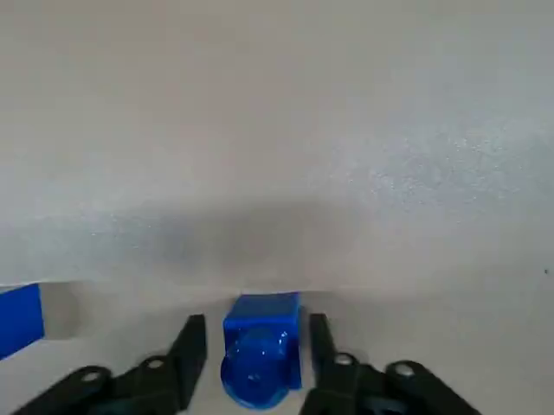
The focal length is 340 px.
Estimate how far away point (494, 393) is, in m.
0.165
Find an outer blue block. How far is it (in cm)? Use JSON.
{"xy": [22, 324], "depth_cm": 17.5}
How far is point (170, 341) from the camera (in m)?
0.180
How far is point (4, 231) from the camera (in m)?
0.187
